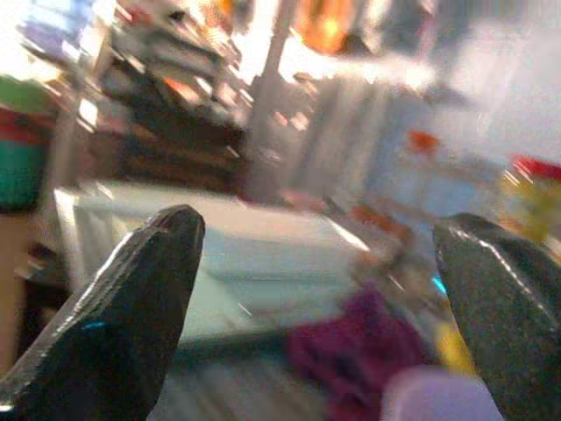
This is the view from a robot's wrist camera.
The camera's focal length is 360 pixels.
the spot at pixel (537, 385) depth	6 cm
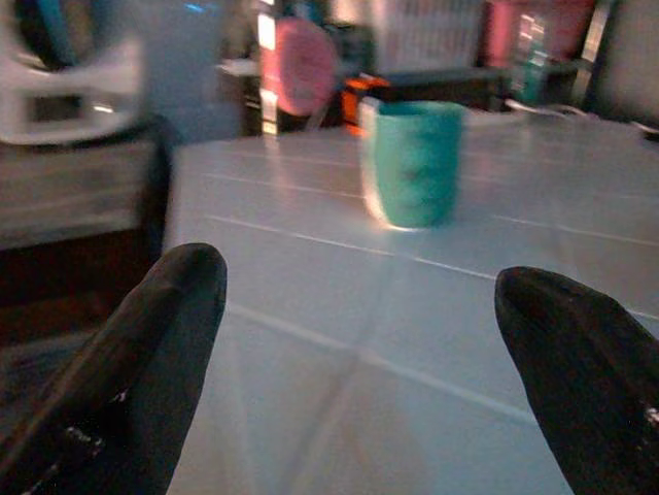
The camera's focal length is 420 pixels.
the spot at pixel (271, 289) depth	28 cm
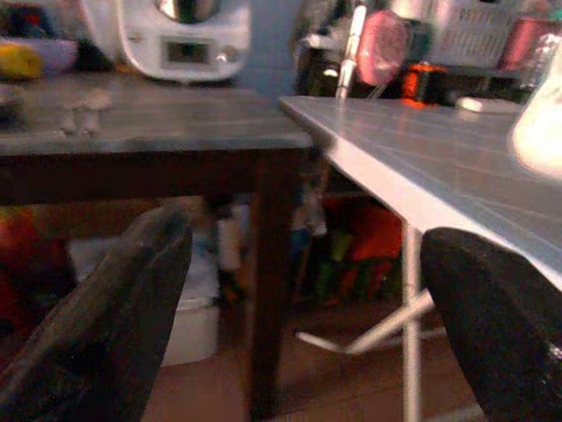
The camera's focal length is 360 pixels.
the spot at pixel (490, 115) depth	77 cm
